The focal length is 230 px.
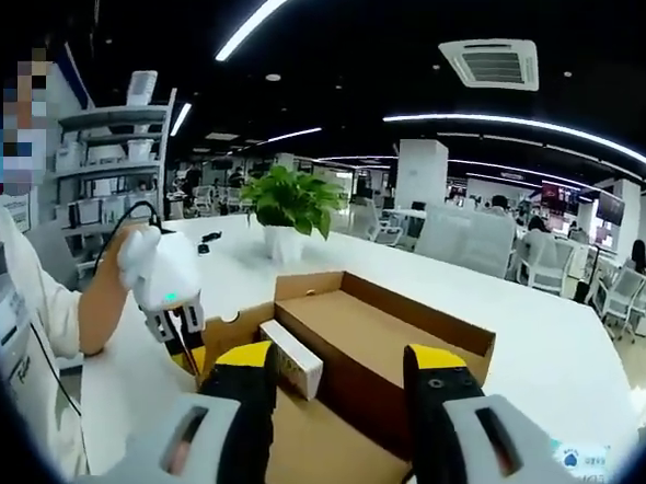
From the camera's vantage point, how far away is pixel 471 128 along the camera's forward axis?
11.208 feet

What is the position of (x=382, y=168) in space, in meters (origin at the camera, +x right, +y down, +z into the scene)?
(1.332, -1.665, 4.888)

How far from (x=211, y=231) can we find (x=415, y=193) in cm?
480.2

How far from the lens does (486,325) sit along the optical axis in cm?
42.0

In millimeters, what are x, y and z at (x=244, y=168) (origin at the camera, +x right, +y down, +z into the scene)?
(-1925, -1804, 5229)

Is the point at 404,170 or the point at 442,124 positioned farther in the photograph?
the point at 404,170

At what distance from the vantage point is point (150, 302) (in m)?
0.157

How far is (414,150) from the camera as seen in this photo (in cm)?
482.9

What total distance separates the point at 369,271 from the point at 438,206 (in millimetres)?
532

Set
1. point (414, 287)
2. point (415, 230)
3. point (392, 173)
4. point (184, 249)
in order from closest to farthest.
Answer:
point (184, 249) < point (414, 287) < point (415, 230) < point (392, 173)

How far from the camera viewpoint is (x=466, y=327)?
26.7 centimetres

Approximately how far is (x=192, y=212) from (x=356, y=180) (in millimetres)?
3825

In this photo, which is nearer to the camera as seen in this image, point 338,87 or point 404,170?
point 338,87

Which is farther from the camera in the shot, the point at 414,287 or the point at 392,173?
the point at 392,173

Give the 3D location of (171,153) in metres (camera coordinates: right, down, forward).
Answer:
(-3.573, -2.056, 4.268)

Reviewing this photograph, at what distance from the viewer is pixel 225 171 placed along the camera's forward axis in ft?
16.717

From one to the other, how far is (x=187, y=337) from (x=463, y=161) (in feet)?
18.518

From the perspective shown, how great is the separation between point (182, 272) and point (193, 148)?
19.087ft

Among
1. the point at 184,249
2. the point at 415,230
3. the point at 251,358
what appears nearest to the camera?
the point at 251,358

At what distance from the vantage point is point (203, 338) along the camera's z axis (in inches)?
10.54

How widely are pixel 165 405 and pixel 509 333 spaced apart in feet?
2.194

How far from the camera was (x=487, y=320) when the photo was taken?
44.4 cm

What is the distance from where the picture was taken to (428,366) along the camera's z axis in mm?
79
